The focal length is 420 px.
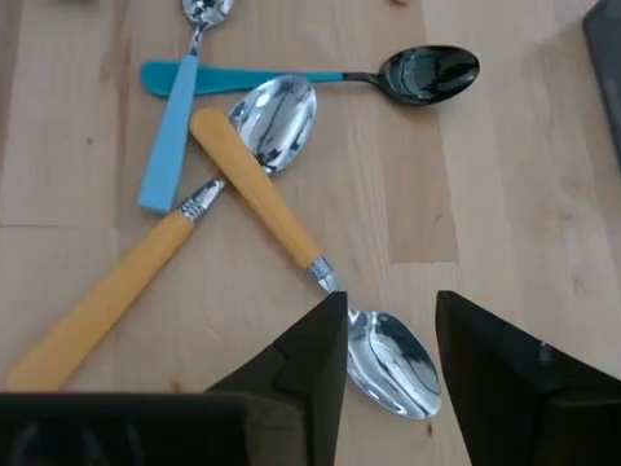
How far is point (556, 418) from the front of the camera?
5.1cm

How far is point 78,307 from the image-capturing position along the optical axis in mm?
184

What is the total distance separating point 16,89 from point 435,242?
22.7 cm

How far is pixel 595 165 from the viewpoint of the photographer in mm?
312

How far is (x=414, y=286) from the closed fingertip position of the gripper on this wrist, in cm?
13.7

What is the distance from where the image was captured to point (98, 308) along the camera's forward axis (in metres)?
0.186

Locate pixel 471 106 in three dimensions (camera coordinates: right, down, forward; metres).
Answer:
(0.114, -0.090, 0.287)

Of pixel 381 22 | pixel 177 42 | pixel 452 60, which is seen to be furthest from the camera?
pixel 381 22

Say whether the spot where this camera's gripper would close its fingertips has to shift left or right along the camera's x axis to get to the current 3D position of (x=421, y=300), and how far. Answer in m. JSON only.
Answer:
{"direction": "right", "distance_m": 0.043}

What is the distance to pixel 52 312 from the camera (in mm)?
186

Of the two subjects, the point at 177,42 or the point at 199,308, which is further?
the point at 177,42

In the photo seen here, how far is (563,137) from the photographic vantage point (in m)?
0.307

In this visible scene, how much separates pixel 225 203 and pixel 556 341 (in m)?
0.224

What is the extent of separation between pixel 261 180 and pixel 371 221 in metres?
0.068

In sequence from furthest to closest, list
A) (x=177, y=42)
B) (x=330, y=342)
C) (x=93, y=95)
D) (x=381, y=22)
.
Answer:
(x=381, y=22), (x=177, y=42), (x=93, y=95), (x=330, y=342)

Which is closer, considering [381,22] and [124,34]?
[124,34]

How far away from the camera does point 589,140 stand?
316 millimetres

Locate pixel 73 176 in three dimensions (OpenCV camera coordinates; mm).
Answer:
(-108, -26, 202)

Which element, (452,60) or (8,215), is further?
(452,60)

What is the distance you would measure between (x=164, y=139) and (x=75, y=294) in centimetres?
8.1

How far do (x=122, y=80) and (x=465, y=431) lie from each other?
0.722 feet

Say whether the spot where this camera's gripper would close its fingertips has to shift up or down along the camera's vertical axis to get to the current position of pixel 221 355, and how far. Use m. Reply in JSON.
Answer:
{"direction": "down", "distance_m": 0.038}

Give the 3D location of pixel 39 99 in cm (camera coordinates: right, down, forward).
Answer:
(-12.6, -6.2, 20.7)

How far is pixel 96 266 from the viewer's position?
0.195 meters

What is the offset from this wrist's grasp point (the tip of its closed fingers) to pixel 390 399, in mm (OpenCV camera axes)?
(17, 61, 90)

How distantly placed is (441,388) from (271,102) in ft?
0.589

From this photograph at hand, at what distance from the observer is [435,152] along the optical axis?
0.877 ft
